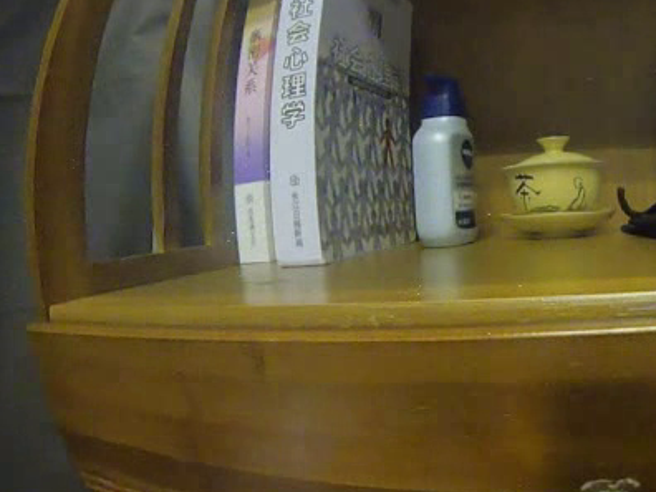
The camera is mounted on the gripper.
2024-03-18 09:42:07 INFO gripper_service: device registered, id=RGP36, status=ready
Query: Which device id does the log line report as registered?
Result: The id is RGP36.
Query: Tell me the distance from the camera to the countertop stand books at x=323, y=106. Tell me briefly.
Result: Depth: 0.332 meters.
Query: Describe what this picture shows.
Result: A wooden shelf with slatted sides holds two upright books, a pale bottle with a dark blue cap, a yellow lidded cup on a saucer, and part of a dark object at the right edge.
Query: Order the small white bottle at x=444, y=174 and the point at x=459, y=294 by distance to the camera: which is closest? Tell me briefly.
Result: The point at x=459, y=294, it seems.
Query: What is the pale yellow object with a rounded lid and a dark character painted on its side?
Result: It is a lidded tea cup sitting on a saucer.
